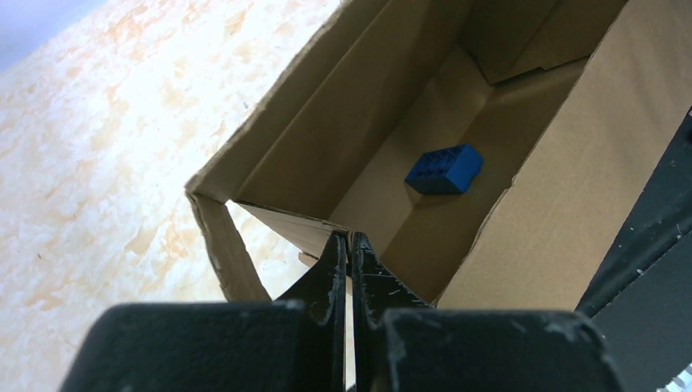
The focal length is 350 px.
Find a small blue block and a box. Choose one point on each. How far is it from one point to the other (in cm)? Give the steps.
Small blue block: at (445, 169), depth ≈ 26.9 cm
Box: at (383, 95), depth ≈ 25.3 cm
Gap across the image ≈ 7.1 cm
Depth gap = 26.9 − 25.3 = 1.6 cm
Total distance = √(gap across the image² + depth gap²) = √(7.1² + 1.6²) = 7.3 cm
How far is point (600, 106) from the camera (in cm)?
15.2
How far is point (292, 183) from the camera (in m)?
0.210
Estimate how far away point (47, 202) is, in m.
0.428
